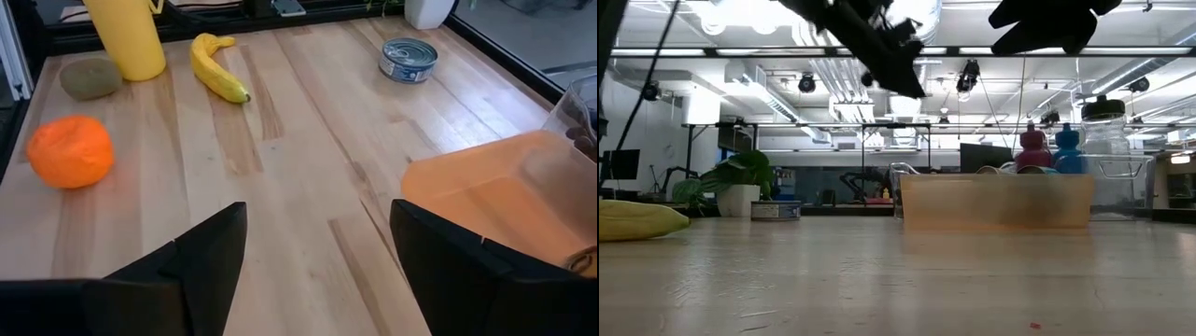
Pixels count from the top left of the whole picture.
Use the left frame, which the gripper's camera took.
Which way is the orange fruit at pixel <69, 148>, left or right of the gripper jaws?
left

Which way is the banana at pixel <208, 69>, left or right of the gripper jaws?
left

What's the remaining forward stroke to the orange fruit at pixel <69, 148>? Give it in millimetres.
177 mm

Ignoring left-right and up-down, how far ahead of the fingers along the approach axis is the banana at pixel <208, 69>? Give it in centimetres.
34.8 cm

